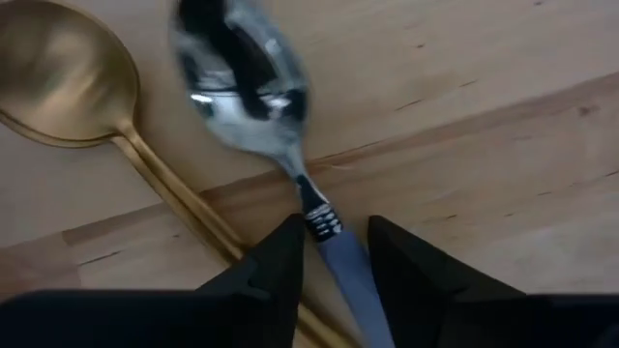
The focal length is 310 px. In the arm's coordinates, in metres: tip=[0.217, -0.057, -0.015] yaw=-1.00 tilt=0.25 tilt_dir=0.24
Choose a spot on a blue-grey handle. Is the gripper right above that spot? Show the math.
Blue-grey handle: pixel (356, 275)
Spot straight below the gripper: (340, 231)
Offset right in the image ≈ 0.004 m
Offset up in the image ≈ -0.014 m
Image right, in the arm's axes = (cos(yaw), sin(yaw)) = (cos(-1.00), sin(-1.00)) = (0.540, -0.841)
Image up, in the arm's axes = (-sin(yaw), cos(yaw)) = (0.841, 0.540)
Move = offset right · image right + offset up · image up = 0.004 · (0.540, -0.841) + (-0.014) · (0.841, 0.540) = (-0.010, -0.011) m
Target = tip + move = (0.217, -0.057) + (-0.010, -0.011) = (0.207, -0.068) m
Distance to move = √((-0.010)² + (-0.011)²) = 0.015 m
Lined up (within 0.02 m)? 0.015 < 0.02, so yes
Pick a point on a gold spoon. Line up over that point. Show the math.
Gold spoon: pixel (87, 106)
Spot straight below the gripper: (340, 231)
Offset right in the image ≈ -0.077 m
Offset up in the image ≈ 0.042 m
Image right, in the arm's axes = (cos(yaw), sin(yaw)) = (cos(-1.00), sin(-1.00)) = (0.540, -0.841)
Image up, in the arm's axes = (-sin(yaw), cos(yaw)) = (0.841, 0.540)
Move = offset right · image right + offset up · image up = -0.077 · (0.540, -0.841) + 0.042 · (0.841, 0.540) = (-0.006, 0.087) m
Target = tip + move = (0.217, -0.057) + (-0.006, 0.087) = (0.211, 0.030) m
Distance to move = √((-0.006)² + 0.087²) = 0.087 m
Lined up before the move (within 0.02 m)? 0.087 ≥ 0.02, so no
